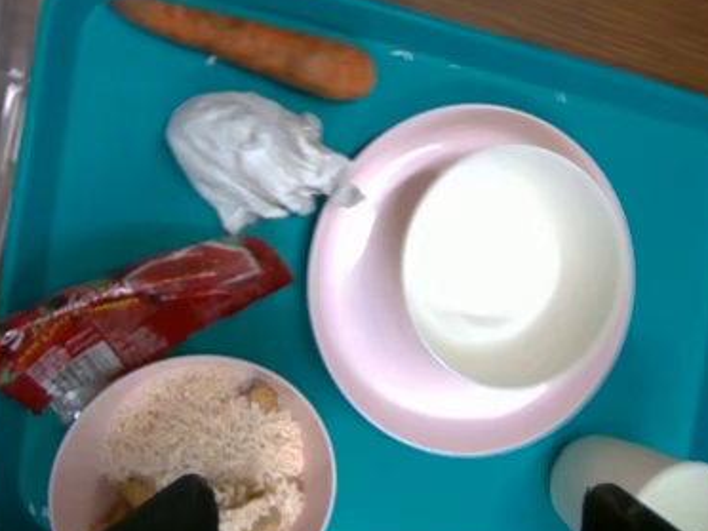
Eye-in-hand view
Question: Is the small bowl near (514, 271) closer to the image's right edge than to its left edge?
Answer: yes

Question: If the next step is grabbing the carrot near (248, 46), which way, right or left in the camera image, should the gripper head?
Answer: left

